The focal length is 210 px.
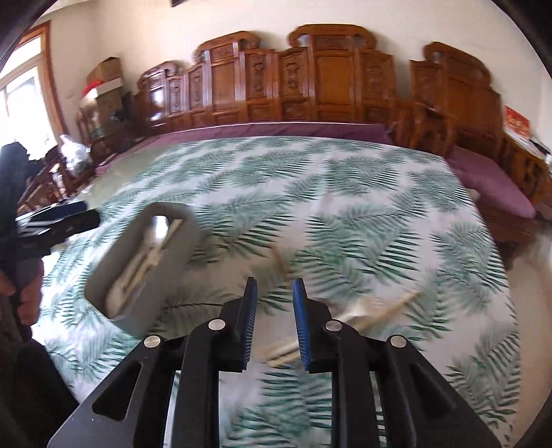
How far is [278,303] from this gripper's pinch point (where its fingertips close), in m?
0.116

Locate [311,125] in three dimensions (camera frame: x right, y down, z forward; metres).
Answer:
(0.195, -0.580, 1.032)

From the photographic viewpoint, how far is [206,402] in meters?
0.042

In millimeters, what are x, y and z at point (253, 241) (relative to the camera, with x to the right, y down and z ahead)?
(-32, 13, 312)

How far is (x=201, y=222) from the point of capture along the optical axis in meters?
0.358

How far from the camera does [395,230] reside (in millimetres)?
293

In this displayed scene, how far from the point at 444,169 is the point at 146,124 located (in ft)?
6.915

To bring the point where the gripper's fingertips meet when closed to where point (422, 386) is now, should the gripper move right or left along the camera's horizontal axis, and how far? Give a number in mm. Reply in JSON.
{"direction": "right", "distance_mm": 46}

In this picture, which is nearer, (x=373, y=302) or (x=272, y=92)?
(x=373, y=302)

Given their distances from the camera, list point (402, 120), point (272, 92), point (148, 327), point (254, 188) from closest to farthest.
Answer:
point (148, 327), point (254, 188), point (402, 120), point (272, 92)

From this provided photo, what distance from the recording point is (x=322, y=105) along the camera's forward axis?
1.046 meters

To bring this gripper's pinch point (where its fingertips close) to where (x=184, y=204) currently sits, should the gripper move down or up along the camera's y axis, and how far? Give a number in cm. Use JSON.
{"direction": "up", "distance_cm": 8.1}

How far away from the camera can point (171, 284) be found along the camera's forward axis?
0.835 feet

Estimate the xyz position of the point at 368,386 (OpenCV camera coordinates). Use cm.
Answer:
(2.7, 4.4, 4.4)

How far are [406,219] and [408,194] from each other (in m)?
0.086

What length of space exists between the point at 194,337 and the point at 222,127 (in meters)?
1.382

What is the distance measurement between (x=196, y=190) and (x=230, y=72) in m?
1.163

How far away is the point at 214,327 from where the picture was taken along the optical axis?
0.244 ft

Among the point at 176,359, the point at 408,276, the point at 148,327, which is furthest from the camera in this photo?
the point at 408,276

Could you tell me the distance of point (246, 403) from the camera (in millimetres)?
155

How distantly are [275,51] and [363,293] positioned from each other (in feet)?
4.499

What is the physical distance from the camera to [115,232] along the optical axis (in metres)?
0.376

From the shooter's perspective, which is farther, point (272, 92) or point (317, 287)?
point (272, 92)

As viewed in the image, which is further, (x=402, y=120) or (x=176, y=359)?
(x=402, y=120)

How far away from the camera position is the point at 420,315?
0.193 meters

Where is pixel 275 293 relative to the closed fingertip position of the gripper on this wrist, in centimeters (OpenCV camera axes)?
(0.0, 3.6, 11.7)

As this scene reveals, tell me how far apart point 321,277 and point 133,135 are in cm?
209.2
